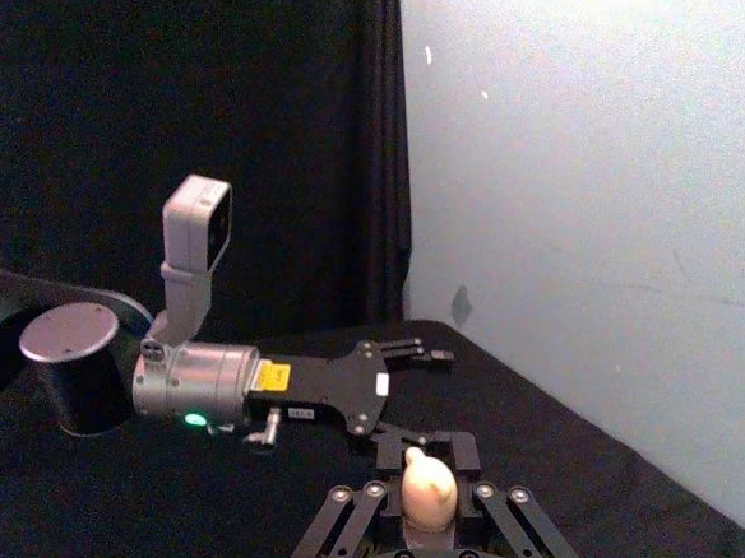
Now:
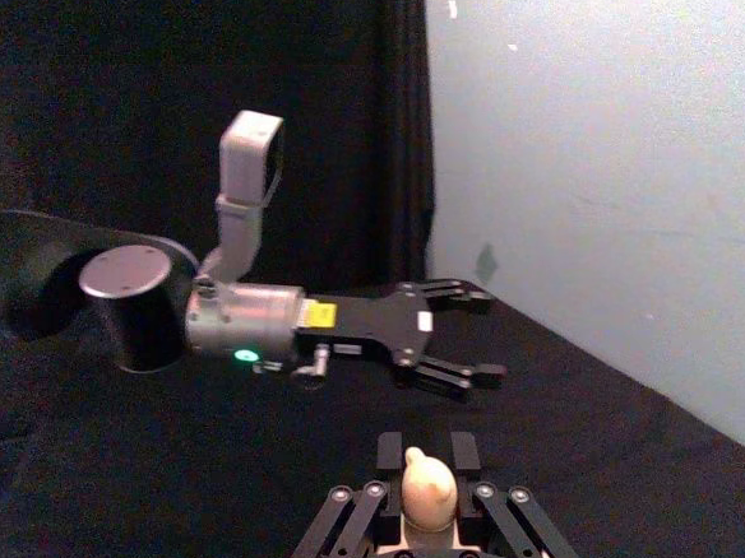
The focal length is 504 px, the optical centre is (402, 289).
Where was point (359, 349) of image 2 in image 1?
[312, 414]
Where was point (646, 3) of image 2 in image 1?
[608, 61]
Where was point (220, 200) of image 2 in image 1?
[164, 267]
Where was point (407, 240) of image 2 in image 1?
[383, 278]
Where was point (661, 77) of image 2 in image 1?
[624, 132]
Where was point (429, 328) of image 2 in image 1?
[386, 391]
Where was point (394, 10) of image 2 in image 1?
[371, 54]
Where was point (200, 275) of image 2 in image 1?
[147, 338]
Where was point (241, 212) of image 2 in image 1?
[187, 278]
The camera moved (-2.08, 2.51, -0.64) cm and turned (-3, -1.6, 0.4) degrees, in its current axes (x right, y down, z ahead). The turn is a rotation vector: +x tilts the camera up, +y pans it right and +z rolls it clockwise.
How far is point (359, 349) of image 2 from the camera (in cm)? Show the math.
In image 1: (312, 414)
Lens distortion: small
Corrected for the turn = (312, 414) rotated by (3, 1.6, -0.4) degrees = (328, 386)
Parallax in y = 386 - 349 = 37 px
Pixels from centre = 386 - 289 = 97 px
Depth = (focal length * move down - pixels from centre * move ahead) / parallax = (504 * 2.51 - 97 * (-0.64)) / 37 = (1265.04 - (-62.08)) / 37 = 1327.12 / 37 = 35.9 cm
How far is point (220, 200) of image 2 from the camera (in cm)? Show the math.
In image 1: (164, 267)
Lens distortion: small
Corrected for the turn = (164, 267) rotated by (3, 1.6, -0.4) degrees = (180, 243)
Parallax in y = 243 - 200 = 43 px
Pixels from centre = 243 - 289 = -46 px
Depth = (focal length * move down - pixels from centre * move ahead) / parallax = (504 * 2.51 - (-46) * (-0.64)) / 43 = (1265.04 - 29.44) / 43 = 1235.6 / 43 = 28.7 cm
